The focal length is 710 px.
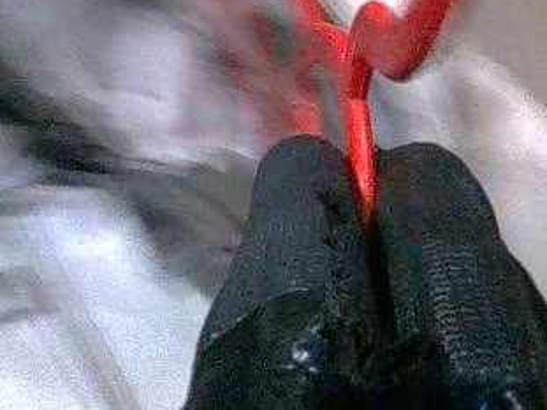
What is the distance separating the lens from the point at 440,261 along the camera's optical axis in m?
0.067

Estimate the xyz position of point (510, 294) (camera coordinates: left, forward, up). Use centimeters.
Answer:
(-2.2, 6.4, -0.8)

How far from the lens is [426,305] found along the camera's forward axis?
0.064 metres

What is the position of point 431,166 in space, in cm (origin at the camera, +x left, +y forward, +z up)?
(-1.9, 8.3, 0.5)

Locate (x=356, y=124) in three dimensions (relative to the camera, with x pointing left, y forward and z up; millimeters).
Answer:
(-10, 85, 10)

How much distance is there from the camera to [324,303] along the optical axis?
0.063 meters

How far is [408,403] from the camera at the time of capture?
0.062 metres

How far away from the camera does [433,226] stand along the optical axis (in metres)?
0.072

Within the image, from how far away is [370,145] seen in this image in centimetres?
8.6

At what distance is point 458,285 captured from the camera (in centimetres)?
6.5

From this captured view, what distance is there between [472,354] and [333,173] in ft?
0.088

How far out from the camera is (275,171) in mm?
81

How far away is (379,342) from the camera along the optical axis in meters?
0.065
